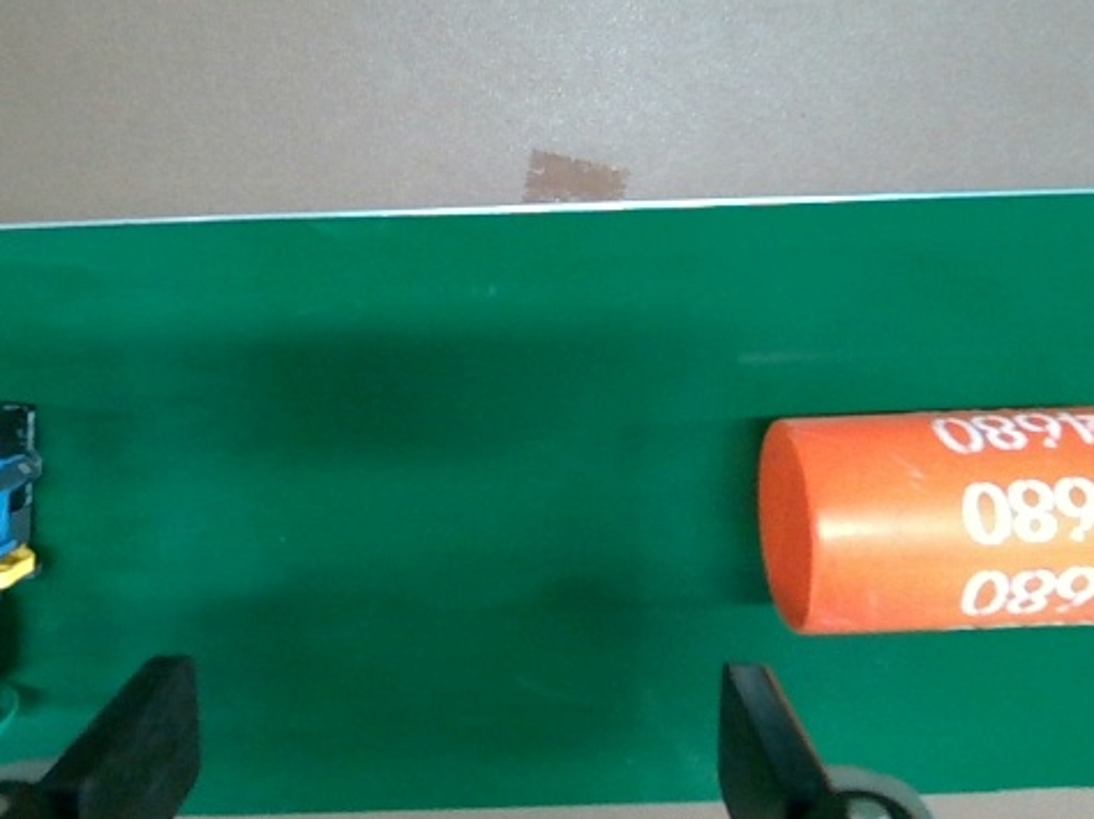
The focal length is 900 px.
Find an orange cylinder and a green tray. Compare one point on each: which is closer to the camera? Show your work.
Orange cylinder: at (926, 520), depth ≈ 17.9 cm
Green tray: at (414, 471), depth ≈ 20.7 cm
Compare the depths: 17.9 < 20.7
Closer to the camera: orange cylinder
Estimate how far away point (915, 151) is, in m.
0.264
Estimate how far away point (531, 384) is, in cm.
20.4
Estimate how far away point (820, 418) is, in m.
0.201
